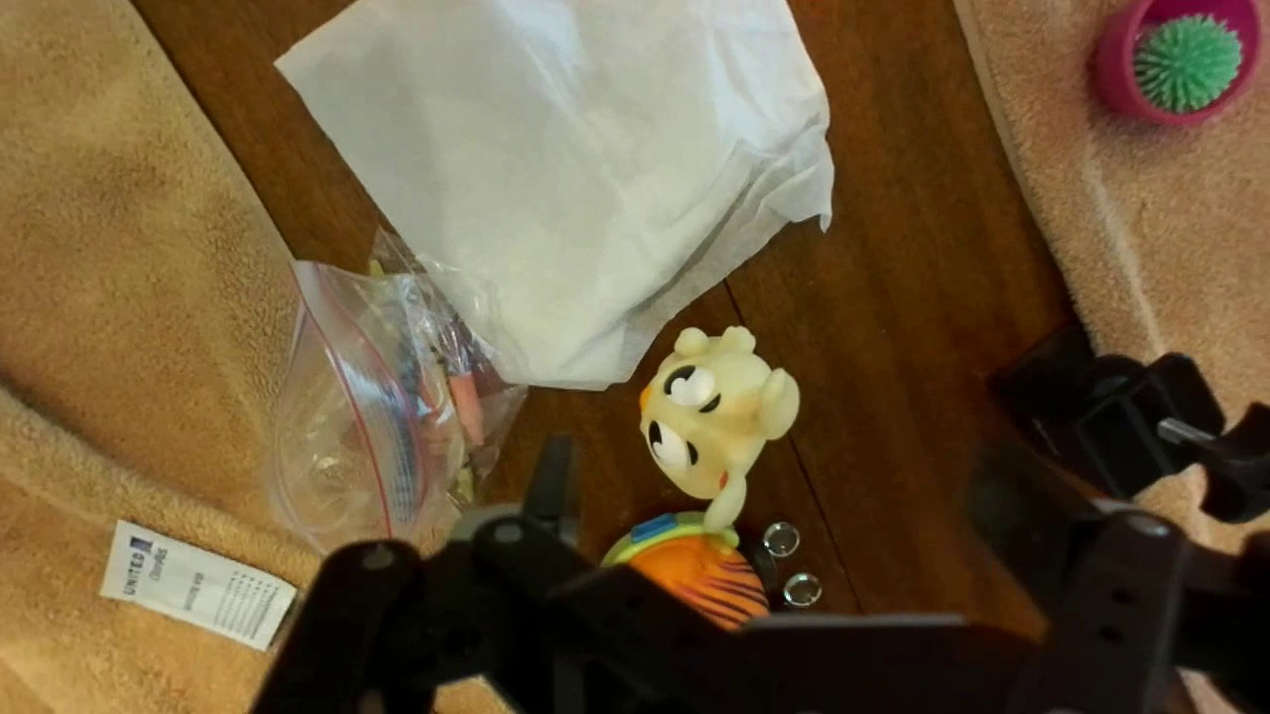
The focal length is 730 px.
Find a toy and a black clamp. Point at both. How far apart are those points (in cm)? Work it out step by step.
Toy: pixel (716, 400), depth: about 26.1 cm
Black clamp: pixel (1122, 415), depth: about 30.2 cm
Offset in the image plane: about 17.3 cm
Depth offset = 30.2 - 26.1 = 4.1 cm
Straight-line distance = sqrt(offset in the image plane^2 + depth offset^2) = sqrt(17.3^2 + 4.1^2) = 17.8 cm
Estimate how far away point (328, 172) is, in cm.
31.9
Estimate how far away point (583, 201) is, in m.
0.320
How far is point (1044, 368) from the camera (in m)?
0.356
